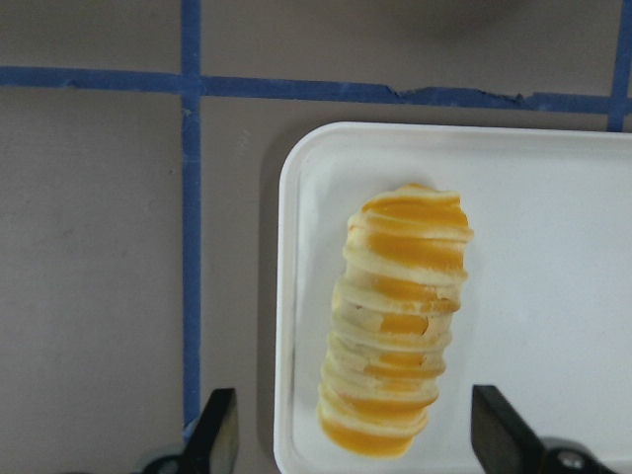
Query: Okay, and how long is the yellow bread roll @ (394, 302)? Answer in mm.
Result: 141
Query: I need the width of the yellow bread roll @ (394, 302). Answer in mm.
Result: 63
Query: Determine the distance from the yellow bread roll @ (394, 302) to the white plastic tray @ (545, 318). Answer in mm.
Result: 116
